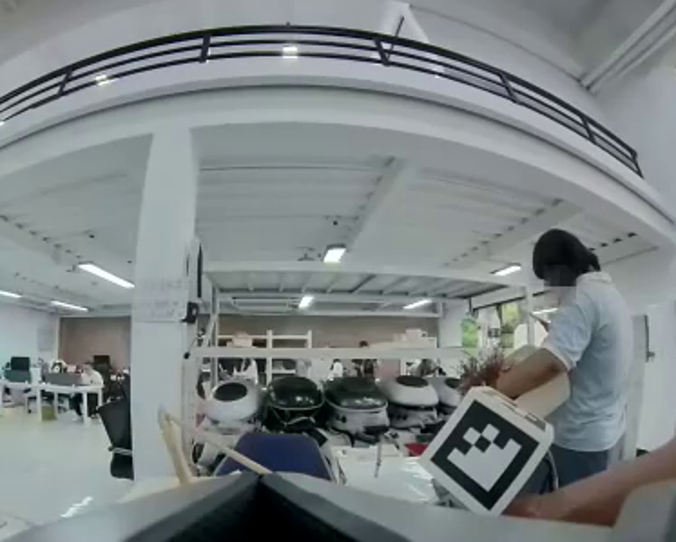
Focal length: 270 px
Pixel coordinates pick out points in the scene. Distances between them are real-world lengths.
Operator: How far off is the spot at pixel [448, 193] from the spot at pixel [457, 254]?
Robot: Measured point to point, the spot at pixel [457, 254] and the spot at pixel [448, 193] are 182.9 cm apart.
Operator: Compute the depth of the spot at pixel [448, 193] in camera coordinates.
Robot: The distance between the lens and the spot at pixel [448, 193] is 275.2 cm.
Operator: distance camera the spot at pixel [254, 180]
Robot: The range from the camera to the spot at pixel [254, 180] is 231.1 cm.
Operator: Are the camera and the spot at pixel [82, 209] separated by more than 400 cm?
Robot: No
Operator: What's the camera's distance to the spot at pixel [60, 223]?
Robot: The spot at pixel [60, 223] lies at roughly 210.2 cm from the camera.
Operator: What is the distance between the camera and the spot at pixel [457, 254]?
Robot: The z-distance from the camera to the spot at pixel [457, 254] is 434.7 cm.
